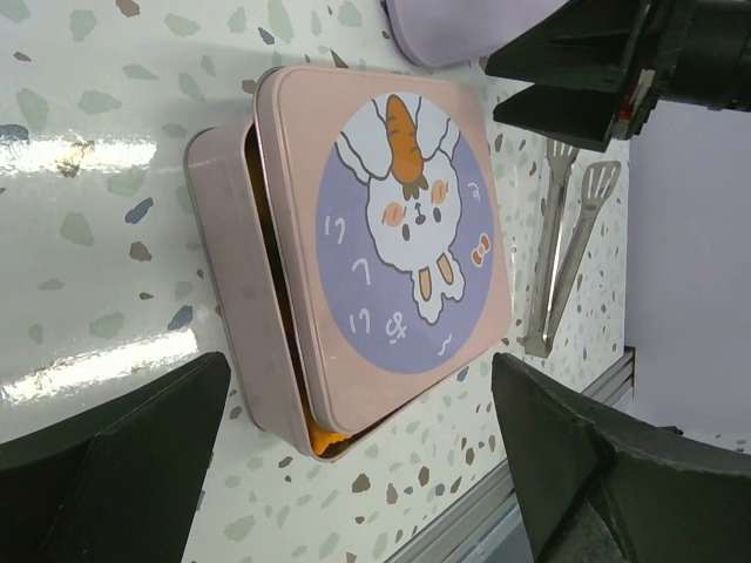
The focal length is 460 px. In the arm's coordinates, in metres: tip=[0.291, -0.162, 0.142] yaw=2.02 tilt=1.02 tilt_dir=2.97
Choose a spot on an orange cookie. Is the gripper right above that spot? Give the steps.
Orange cookie: pixel (326, 441)
Spot straight below the gripper: (193, 315)
Error right in the image ≈ 0.045 m
Error up in the image ≈ -0.065 m
Image right, in the arm's axes = (cos(yaw), sin(yaw)) = (cos(2.02), sin(2.02)) = (-0.434, 0.901)
Image up, in the arm's axes = (-sin(yaw), cos(yaw)) = (-0.901, -0.434)
Move = error right · image right + error up · image up = 0.045 · (-0.434, 0.901) + (-0.065) · (-0.901, -0.434) = (0.039, 0.069) m
Target = tip + move = (0.291, -0.162) + (0.039, 0.069) = (0.330, -0.093) m
Length of the move = √(0.039² + 0.069²) = 0.079 m
Lined up (within 0.02 m)? 0.079 ≥ 0.02, so no
